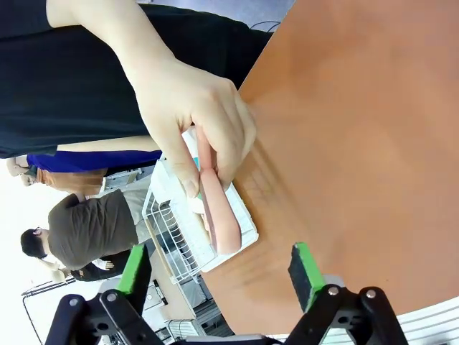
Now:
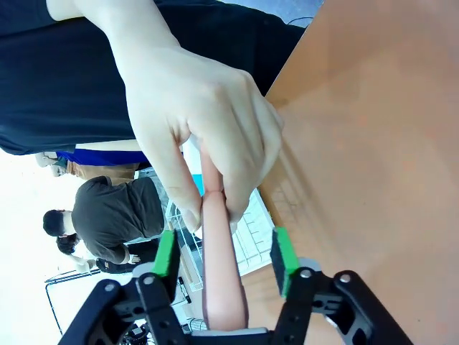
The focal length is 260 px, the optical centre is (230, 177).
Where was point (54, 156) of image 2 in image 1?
[26, 164]
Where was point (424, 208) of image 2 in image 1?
[378, 182]
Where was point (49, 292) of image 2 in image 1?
[26, 304]
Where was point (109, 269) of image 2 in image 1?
[84, 276]
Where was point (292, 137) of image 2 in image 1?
[260, 132]
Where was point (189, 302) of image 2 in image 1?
[166, 303]
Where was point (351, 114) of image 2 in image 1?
[311, 109]
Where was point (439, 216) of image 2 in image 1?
[392, 187]
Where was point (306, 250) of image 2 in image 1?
[279, 231]
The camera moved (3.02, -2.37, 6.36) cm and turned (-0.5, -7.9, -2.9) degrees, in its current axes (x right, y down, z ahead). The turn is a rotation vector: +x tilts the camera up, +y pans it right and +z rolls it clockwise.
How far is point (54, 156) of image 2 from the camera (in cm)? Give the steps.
Match in image 1: (26, 164)
Lens distortion: too large to triangulate
Depth by eye ≈ 183.8 cm
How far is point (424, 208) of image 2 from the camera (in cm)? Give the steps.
Match in image 1: (378, 182)
Lens distortion: too large to triangulate
Depth by eye ≈ 27.6 cm
